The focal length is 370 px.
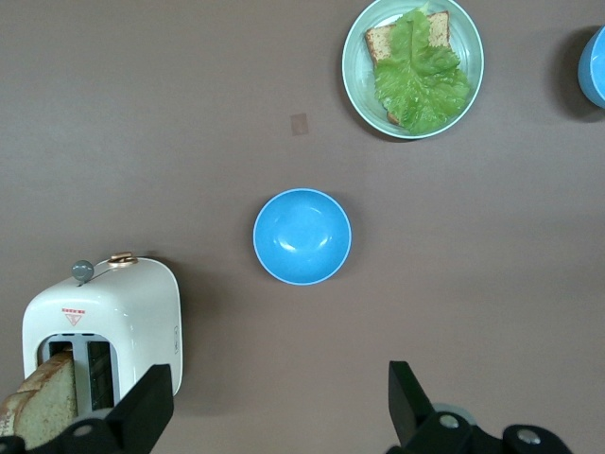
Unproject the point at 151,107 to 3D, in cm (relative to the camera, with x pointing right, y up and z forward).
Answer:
(-22.2, 17.9, 52.6)

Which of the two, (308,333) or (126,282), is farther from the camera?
(308,333)

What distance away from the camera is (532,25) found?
0.52m

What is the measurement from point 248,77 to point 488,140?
0.37 m

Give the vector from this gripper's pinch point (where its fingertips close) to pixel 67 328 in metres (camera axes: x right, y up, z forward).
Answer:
(-0.254, -0.046, 0.239)

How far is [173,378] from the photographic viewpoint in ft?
1.73

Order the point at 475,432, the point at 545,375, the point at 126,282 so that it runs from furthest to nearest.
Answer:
the point at 545,375 → the point at 126,282 → the point at 475,432

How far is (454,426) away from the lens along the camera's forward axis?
0.331 ft

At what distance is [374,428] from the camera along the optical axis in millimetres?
605

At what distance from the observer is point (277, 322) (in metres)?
0.58

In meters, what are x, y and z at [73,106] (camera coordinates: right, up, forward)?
(-0.335, 0.180, 0.523)

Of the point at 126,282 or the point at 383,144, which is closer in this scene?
the point at 126,282

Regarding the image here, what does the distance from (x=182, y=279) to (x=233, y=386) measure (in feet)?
0.63

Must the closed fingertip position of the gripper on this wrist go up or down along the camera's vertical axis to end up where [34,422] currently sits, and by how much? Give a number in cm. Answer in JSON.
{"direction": "down", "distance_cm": 12.9}

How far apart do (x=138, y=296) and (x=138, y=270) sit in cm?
6.1

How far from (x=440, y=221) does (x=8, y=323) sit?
687mm

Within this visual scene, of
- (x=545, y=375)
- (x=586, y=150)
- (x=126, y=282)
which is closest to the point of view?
(x=126, y=282)

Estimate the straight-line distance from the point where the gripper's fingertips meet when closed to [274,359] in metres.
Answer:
0.45

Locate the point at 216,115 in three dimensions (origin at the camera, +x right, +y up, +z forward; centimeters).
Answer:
(-12.8, 16.7, 53.0)

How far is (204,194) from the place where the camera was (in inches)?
21.50

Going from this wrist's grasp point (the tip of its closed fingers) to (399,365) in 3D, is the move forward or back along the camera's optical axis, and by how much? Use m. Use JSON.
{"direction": "back", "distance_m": 0.024}

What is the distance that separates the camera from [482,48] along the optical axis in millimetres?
508

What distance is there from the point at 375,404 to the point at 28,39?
2.468ft

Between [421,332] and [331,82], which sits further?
[421,332]

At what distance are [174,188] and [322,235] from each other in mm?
231

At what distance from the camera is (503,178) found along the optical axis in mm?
553

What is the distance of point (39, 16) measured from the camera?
506 mm
